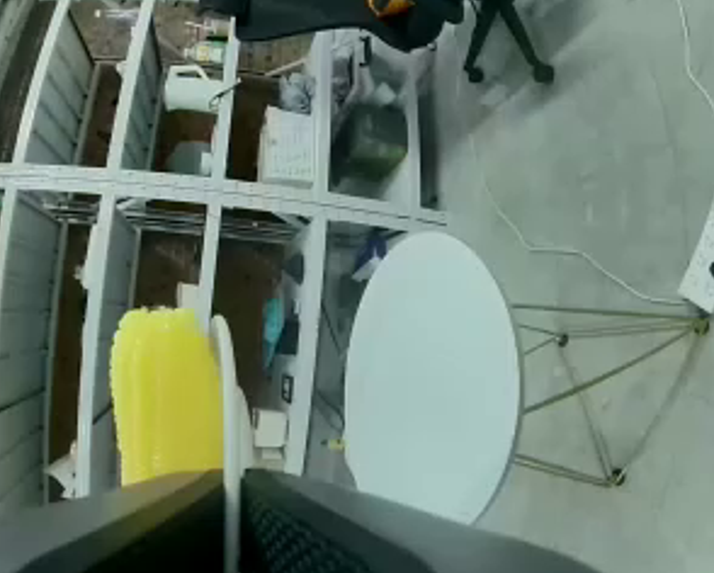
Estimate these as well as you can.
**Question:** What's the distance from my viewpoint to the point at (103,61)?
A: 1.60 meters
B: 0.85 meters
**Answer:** A

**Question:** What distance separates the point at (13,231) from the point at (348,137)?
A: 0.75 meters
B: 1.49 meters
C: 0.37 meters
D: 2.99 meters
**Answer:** B

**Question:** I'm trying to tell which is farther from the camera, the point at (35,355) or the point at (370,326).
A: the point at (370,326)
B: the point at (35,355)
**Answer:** B

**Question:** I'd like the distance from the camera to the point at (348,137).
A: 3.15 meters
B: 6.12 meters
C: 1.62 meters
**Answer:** C

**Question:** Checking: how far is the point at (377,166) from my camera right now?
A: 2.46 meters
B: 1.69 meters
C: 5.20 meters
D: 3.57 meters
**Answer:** B

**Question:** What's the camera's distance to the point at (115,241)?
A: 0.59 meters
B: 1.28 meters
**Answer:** B

